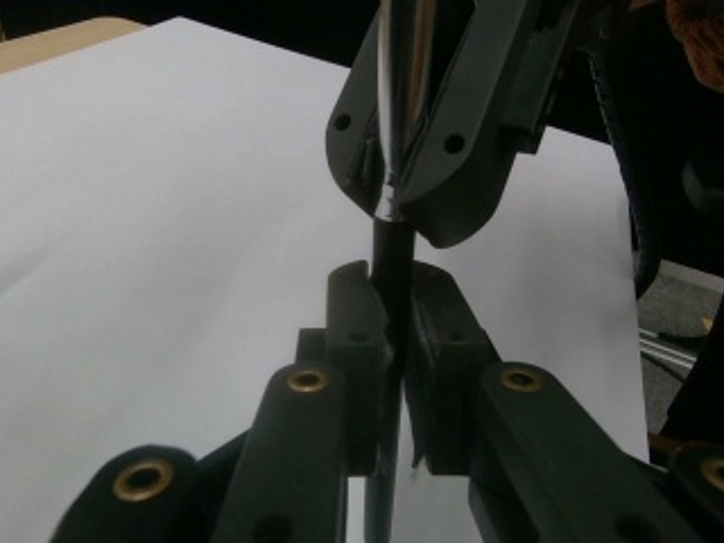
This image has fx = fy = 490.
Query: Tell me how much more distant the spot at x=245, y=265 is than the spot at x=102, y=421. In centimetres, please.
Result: 8
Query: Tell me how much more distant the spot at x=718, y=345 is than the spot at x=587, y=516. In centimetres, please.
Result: 39
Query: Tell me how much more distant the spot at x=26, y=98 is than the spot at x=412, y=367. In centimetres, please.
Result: 27
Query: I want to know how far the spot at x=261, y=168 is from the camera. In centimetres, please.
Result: 34
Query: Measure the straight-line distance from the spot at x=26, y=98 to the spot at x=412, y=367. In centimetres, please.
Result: 40
